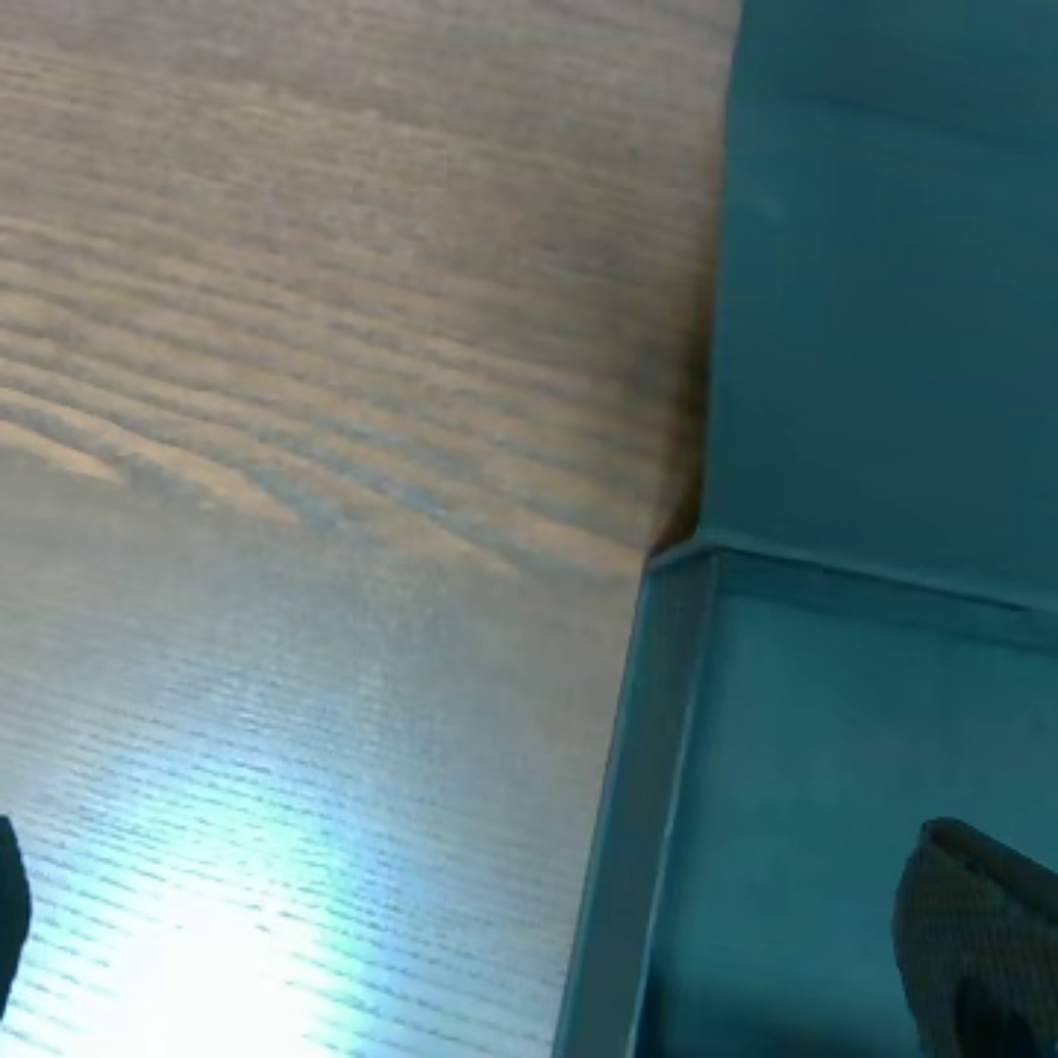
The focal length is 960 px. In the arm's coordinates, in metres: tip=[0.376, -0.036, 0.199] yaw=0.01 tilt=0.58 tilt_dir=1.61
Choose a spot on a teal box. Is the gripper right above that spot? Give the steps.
Teal box: at (1012, 615)
Going straight down, the gripper lands at: (461, 717)
Gap right in the picture ~ 0.139 m
Gap up in the picture ~ 0.031 m
Picture right, in the arm's axes = (cos(yaw), sin(yaw)) = (cos(0.01), sin(0.01)) = (1.000, 0.010)
Picture up, in the arm's axes = (-sin(yaw), cos(yaw)) = (-0.010, 1.000)
Move = gap right * picture right + gap up * picture up = 0.139 * (1.000, 0.010) + 0.031 * (-0.010, 1.000) = (0.139, 0.032) m
New position = tip + move = (0.376, -0.036) + (0.139, 0.032) = (0.515, -0.004) m
Length of the move = sqrt(0.139**2 + 0.032**2) = 0.143 m
Lined up (within 0.02 m)? 0.143 >= 0.02, so no
